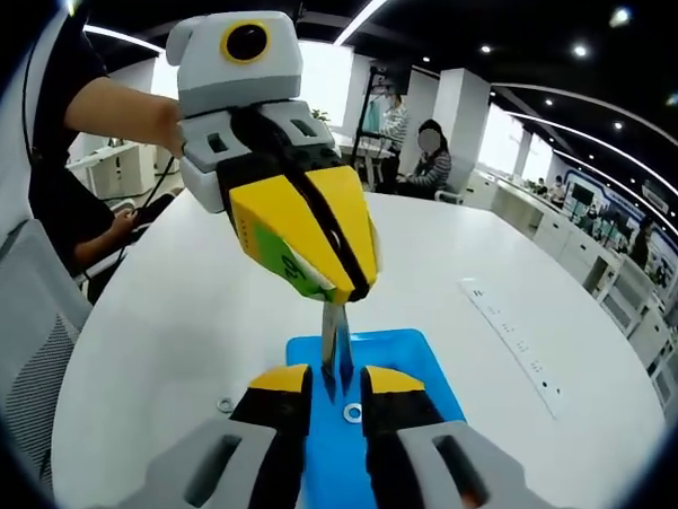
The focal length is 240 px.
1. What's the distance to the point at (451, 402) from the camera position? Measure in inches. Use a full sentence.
In camera coordinates, the point at (451, 402) has a depth of 5.6 inches.
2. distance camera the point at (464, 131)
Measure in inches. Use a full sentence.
From where the picture was taken, the point at (464, 131) is about 131.2 inches away.
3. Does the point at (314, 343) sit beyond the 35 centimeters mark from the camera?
No.
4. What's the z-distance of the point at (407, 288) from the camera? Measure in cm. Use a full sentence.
The point at (407, 288) lies at roughly 34.4 centimeters from the camera.
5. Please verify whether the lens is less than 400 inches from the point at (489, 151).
Yes.
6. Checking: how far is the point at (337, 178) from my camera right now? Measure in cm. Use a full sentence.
Looking through the camera, the point at (337, 178) is about 8.7 centimeters away.
